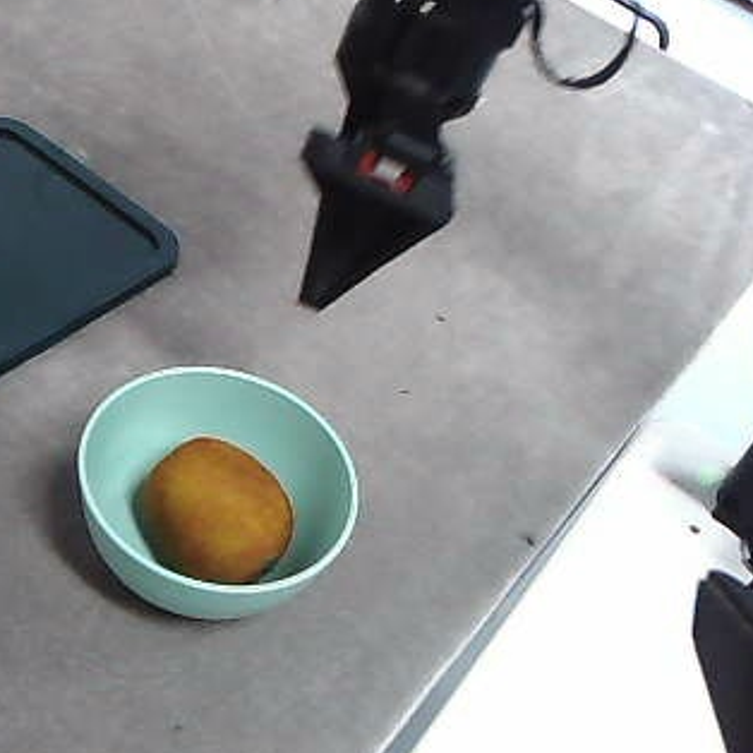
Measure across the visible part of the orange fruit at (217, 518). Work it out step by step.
True span ≈ 6.8 cm
Opposite edges: (160, 461), (268, 569)
Apparent span = √((268 − 160)² + (569 − 461)²) = 153 px
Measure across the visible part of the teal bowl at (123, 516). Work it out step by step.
True span ≈ 11.9 cm
Opposite edges: (188, 368), (250, 617)
Apparent span = √((250 − 188)² + (617 − 368)²) = 257 px
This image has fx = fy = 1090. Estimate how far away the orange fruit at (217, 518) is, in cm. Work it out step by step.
Distance from the camera = focal length × true span ÷ apparent span = 1090 × 6.8 ÷ 153 = 48.4 cm
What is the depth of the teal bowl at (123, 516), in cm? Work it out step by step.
Distance from the camera = focal length × true span ÷ apparent span = 1090 × 11.9 ÷ 257 = 50.5 cm
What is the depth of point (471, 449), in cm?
58.8
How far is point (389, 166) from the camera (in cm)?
46.0
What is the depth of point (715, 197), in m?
0.859
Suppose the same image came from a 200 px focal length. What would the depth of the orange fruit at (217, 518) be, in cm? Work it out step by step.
Distance from the camera = focal length × true span ÷ apparent span = 200 × 6.8 ÷ 153 = 8.9 cm
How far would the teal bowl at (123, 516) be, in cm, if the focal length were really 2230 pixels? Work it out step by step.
Distance from the camera = focal length × true span ÷ apparent span = 2230 × 11.9 ÷ 257 = 103.3 cm
